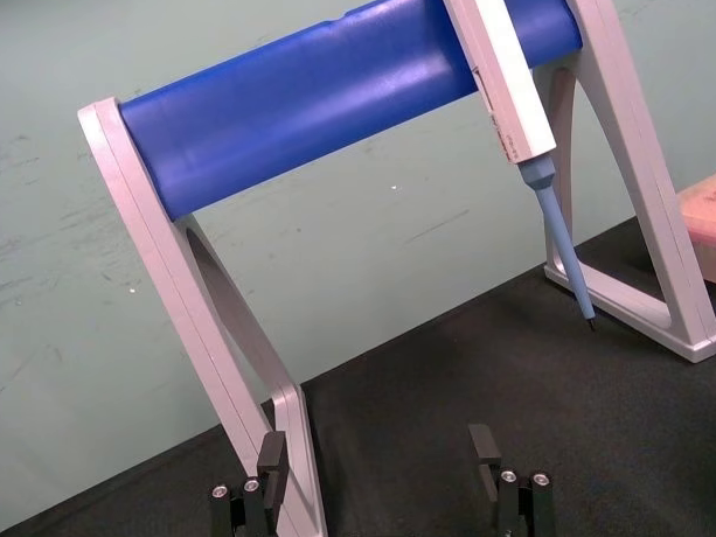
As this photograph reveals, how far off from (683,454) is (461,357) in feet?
0.536

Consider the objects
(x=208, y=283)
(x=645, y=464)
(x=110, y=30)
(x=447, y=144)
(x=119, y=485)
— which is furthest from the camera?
(x=447, y=144)

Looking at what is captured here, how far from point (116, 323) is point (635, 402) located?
63.6 cm

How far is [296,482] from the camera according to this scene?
0.261 meters

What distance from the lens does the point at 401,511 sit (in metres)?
0.265

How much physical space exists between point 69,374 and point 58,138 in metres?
0.334

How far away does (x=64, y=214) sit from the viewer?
0.598 meters

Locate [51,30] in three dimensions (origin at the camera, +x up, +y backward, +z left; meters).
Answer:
(0.285, -0.552, 0.366)

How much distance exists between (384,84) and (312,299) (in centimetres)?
46.9

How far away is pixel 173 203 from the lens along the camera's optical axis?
262mm

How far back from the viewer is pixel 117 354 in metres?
0.670

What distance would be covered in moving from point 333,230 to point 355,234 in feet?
0.110

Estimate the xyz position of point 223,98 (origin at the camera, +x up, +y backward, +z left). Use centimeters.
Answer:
(9.6, -26.0, 7.5)

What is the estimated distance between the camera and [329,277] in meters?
0.698

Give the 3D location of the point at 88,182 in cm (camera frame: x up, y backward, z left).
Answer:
(11.1, -59.5, 34.7)

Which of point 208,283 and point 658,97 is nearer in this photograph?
point 208,283

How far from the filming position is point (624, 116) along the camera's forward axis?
26.4 centimetres

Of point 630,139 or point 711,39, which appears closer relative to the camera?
point 630,139

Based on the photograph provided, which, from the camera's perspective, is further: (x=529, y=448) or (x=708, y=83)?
(x=708, y=83)

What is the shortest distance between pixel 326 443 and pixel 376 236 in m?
0.395

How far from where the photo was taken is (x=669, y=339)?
28.5cm

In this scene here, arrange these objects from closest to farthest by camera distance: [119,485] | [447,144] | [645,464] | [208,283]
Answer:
[645,464] < [208,283] < [119,485] < [447,144]

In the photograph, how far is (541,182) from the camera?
24.0 centimetres
